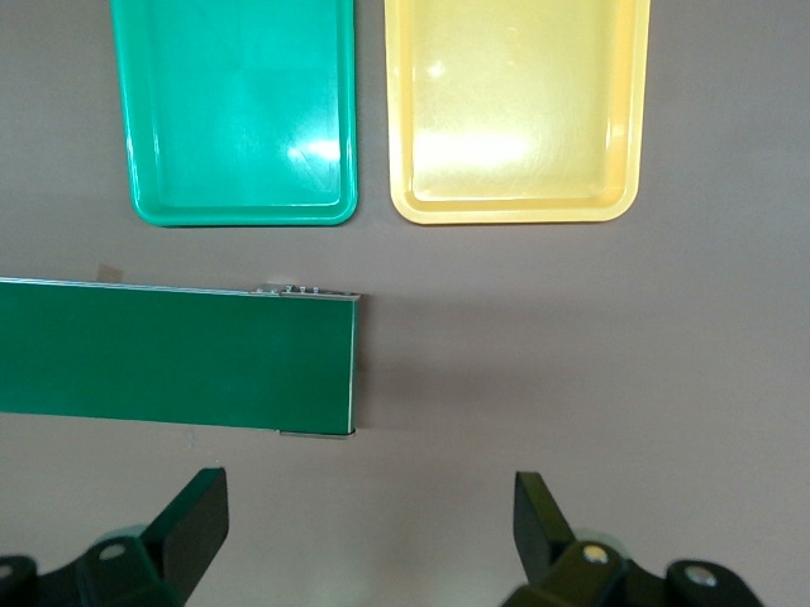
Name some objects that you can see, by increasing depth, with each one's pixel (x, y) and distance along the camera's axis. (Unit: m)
1. green plastic tray: [284, 362], 0.521 m
2. yellow plastic tray: [500, 110], 0.533 m
3. green plastic tray: [236, 111], 0.543 m

